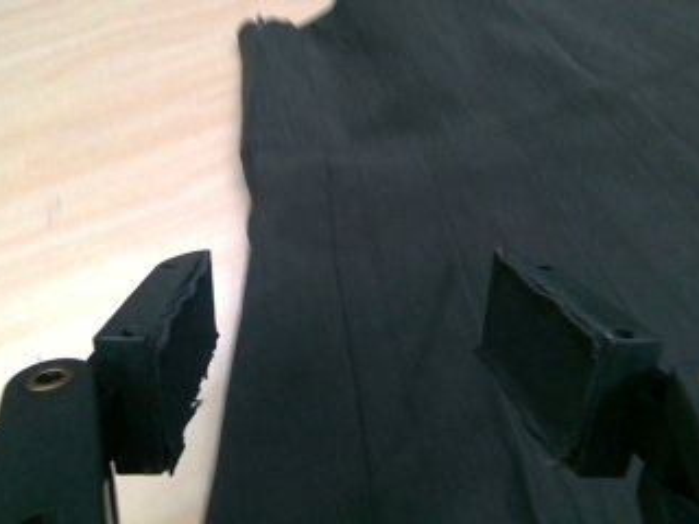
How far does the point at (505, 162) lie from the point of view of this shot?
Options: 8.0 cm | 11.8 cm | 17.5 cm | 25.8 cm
25.8 cm
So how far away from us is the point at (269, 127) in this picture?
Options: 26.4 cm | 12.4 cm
26.4 cm
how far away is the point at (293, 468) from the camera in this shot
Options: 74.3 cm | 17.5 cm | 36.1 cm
17.5 cm
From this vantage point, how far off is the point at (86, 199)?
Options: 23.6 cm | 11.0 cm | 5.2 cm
23.6 cm
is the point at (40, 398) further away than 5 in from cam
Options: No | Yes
No
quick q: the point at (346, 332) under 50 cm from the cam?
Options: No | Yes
Yes
